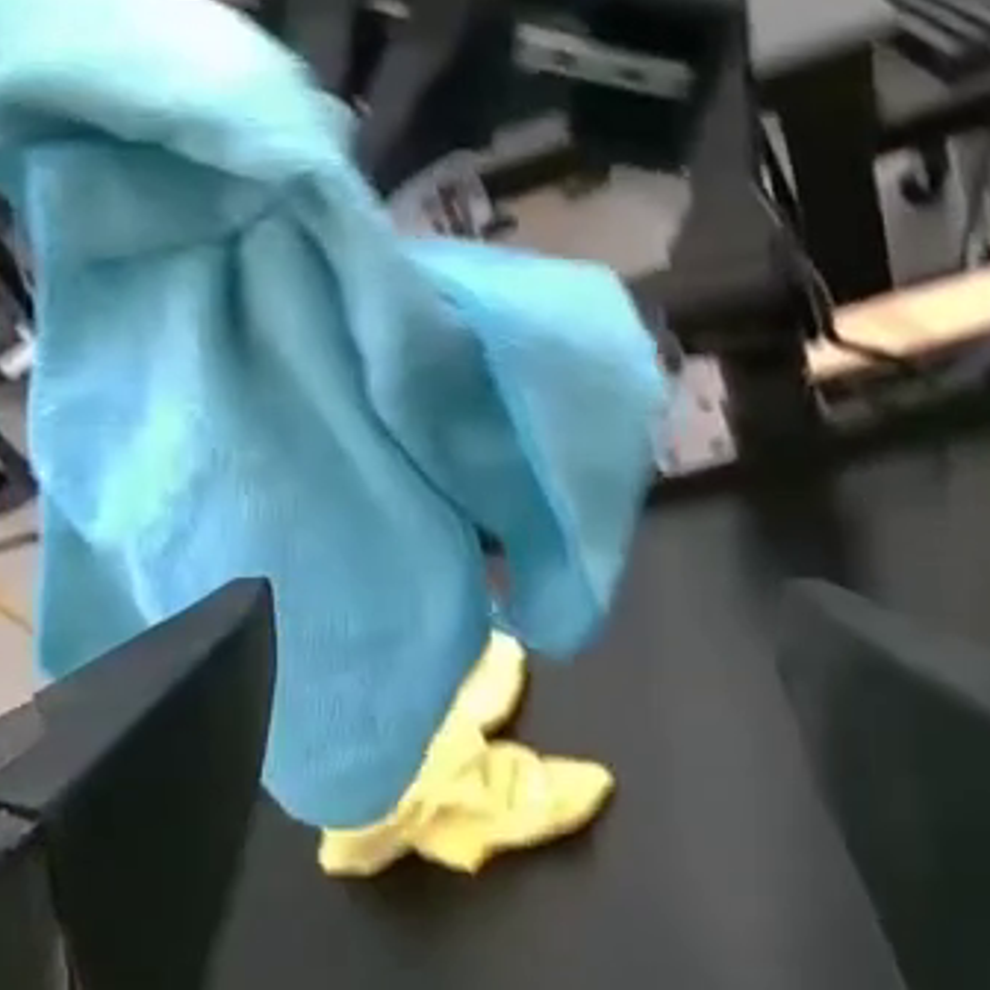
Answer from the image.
From the tips of the fingers, how far is it to the yellow cloth near x=493, y=799? -> about 38.6 cm
